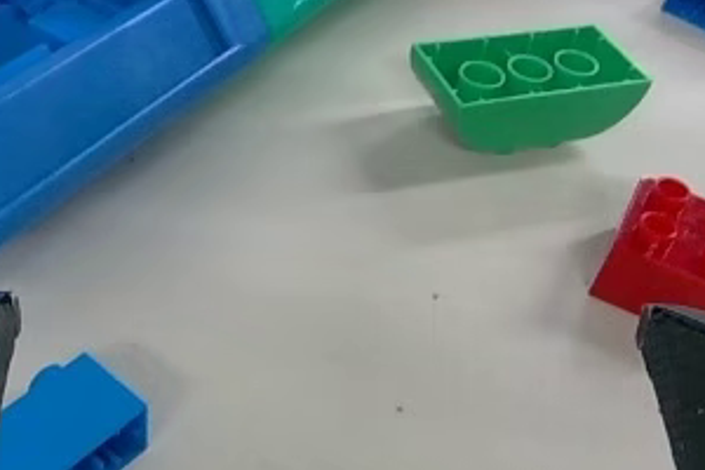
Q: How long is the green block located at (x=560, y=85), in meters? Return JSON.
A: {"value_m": 0.060}
